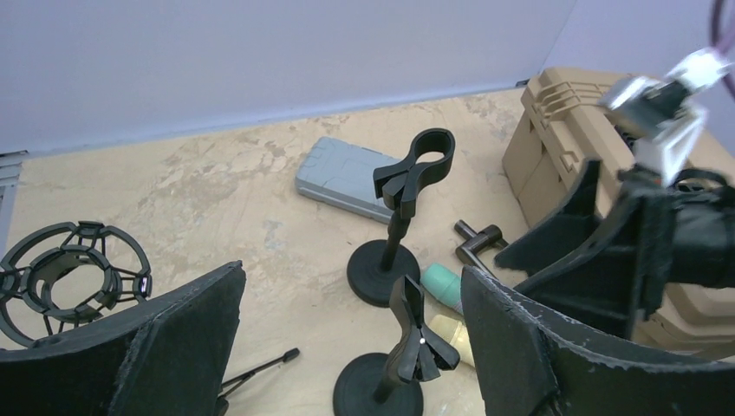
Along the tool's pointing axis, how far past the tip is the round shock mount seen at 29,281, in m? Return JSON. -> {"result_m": 0.055}
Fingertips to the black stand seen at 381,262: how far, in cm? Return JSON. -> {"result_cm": 39.0}
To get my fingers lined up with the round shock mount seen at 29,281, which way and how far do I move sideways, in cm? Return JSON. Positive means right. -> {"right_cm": -23.1}
